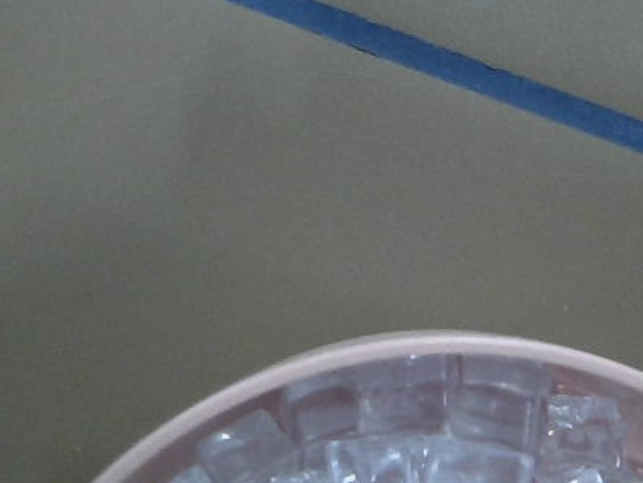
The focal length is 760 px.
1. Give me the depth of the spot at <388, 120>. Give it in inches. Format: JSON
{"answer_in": 9.6}
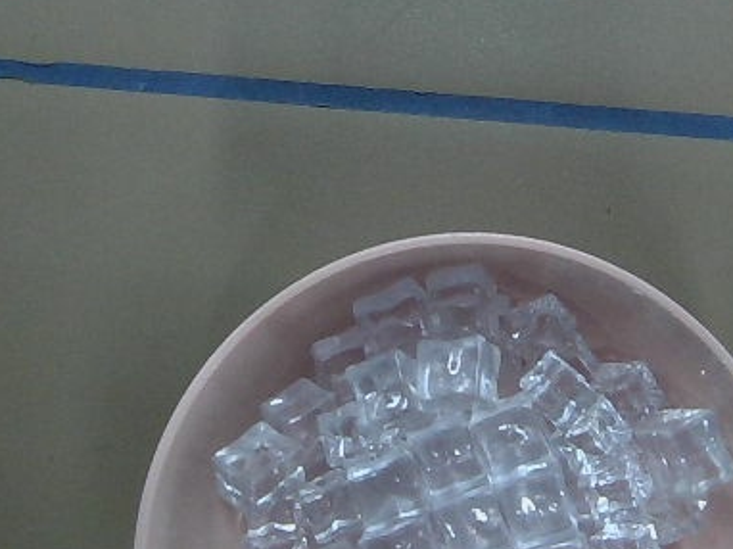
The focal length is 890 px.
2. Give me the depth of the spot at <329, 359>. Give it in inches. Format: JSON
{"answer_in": 12.6}
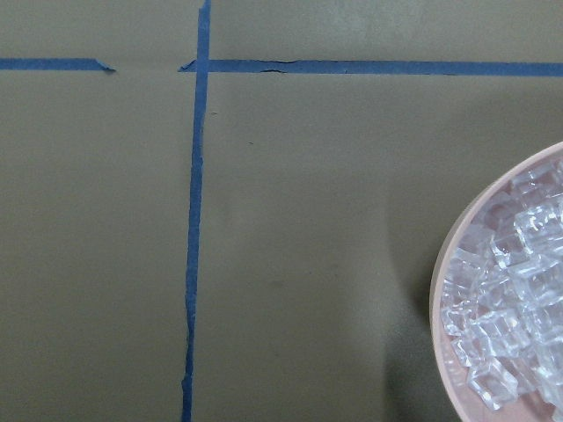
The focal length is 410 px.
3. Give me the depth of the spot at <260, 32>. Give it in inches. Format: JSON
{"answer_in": 12.6}
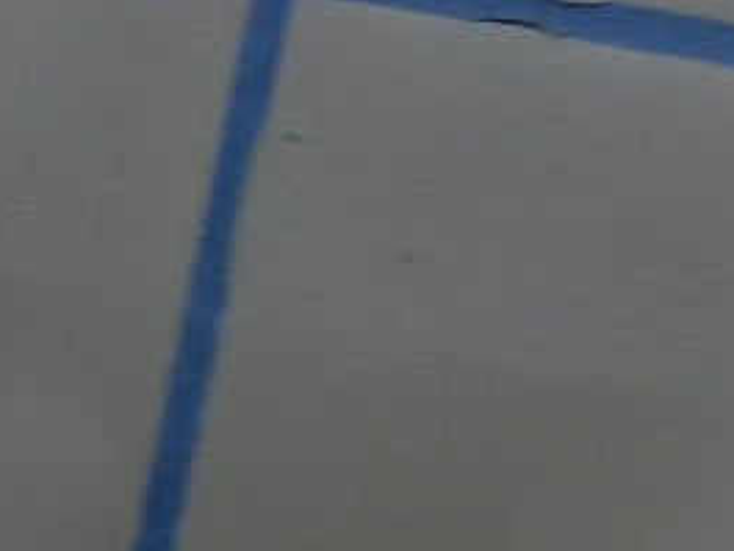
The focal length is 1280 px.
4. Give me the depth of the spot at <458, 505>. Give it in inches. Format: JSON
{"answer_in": 11.4}
